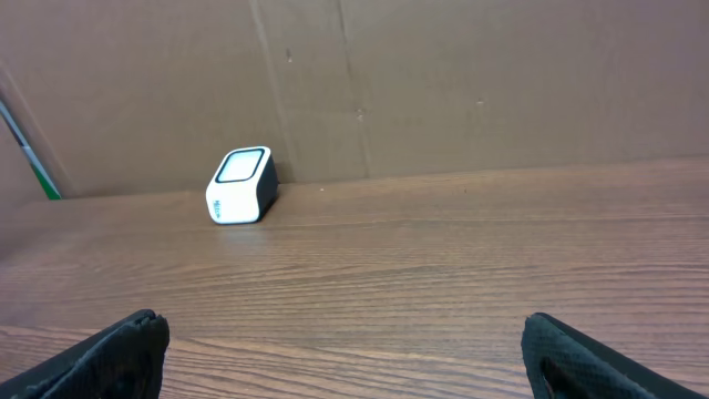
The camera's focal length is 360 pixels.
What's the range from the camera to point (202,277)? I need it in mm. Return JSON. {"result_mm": 458}
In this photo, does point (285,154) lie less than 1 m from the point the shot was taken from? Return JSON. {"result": true}
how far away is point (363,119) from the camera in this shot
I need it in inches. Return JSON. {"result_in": 24.0}
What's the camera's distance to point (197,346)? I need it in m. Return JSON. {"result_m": 0.351}
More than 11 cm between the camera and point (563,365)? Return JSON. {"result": false}
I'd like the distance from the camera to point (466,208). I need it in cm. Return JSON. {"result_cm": 49.5}
